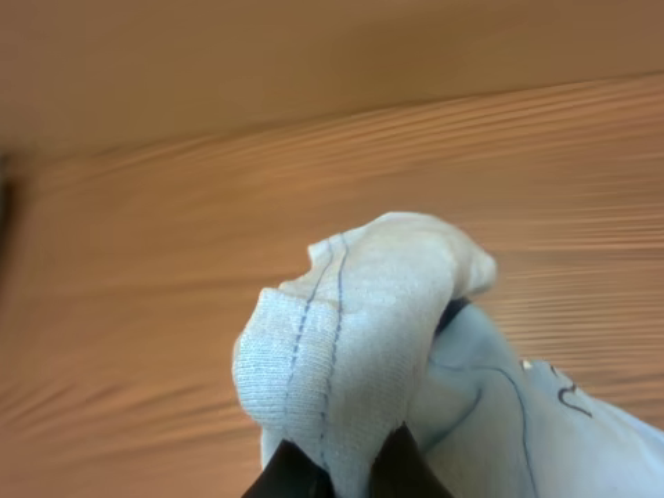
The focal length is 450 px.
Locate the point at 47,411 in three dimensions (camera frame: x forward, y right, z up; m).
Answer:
(0.411, -0.256, -0.147)

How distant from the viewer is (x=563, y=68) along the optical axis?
38.5 centimetres

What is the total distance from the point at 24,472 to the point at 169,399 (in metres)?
0.14

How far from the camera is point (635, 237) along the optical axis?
1.123 feet

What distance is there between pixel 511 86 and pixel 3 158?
20.77 inches

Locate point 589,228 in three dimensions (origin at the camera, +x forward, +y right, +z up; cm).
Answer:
(35.3, 20.8, 1.6)

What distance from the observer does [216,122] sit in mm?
443

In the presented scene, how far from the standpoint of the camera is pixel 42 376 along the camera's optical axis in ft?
1.40

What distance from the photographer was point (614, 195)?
1.172 ft

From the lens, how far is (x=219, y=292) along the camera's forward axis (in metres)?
0.41

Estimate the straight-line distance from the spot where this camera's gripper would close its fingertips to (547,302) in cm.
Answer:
29.6

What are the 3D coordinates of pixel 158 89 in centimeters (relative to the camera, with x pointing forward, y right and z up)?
(39.3, -15.1, 13.9)

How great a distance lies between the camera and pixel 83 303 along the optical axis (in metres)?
0.44

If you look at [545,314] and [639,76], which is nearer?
[545,314]

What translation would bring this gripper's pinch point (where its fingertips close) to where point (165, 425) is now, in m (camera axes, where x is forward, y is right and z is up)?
(0.286, -0.143, -0.114)

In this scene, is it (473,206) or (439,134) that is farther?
(439,134)

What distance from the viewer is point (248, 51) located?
35.5 centimetres

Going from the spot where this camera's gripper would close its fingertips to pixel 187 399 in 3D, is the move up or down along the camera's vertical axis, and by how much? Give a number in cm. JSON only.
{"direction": "down", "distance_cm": 9.3}

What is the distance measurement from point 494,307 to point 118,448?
33.4 cm

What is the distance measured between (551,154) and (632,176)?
0.217ft

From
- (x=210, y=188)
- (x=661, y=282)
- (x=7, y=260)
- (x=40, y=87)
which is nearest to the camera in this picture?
(x=661, y=282)

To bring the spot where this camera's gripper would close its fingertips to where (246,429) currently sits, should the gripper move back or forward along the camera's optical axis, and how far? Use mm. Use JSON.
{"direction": "forward", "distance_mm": 268}

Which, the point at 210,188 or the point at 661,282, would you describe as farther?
the point at 210,188

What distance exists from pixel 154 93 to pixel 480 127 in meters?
0.29

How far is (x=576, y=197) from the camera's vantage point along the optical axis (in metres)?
0.36

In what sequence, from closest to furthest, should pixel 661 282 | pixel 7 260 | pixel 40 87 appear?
pixel 661 282, pixel 40 87, pixel 7 260

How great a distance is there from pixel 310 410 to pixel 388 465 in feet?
0.05
